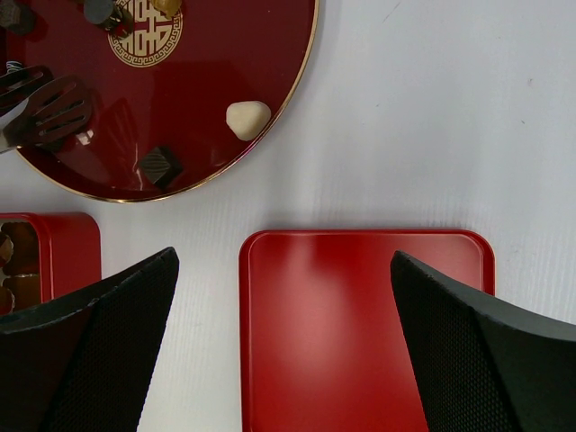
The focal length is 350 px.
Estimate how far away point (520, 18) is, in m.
0.246
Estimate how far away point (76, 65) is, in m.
0.307
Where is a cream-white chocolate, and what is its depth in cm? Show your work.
Position in the image: (247, 118)
Edge pixels: (232, 131), (261, 102)
Span in pixels = √((261 - 232)² + (131 - 102)²) = 41 px
Actual span ≈ 3.1 cm
Depth = focal length × actual span / span in pixels = 350 × 3.1 / 41 = 26.5 cm
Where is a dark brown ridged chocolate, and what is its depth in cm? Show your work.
Position in the image: (159, 166)
Edge pixels: (148, 152), (172, 179)
Span in pixels = √((172 - 148)² + (179 - 152)²) = 36 px
Actual span ≈ 2.8 cm
Depth = focal length × actual span / span in pixels = 350 × 2.8 / 36 = 27.2 cm
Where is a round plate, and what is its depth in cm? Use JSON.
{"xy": [226, 54], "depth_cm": 28.0}
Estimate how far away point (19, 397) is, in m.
0.065
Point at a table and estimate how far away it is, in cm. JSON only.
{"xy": [432, 118], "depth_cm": 25.7}
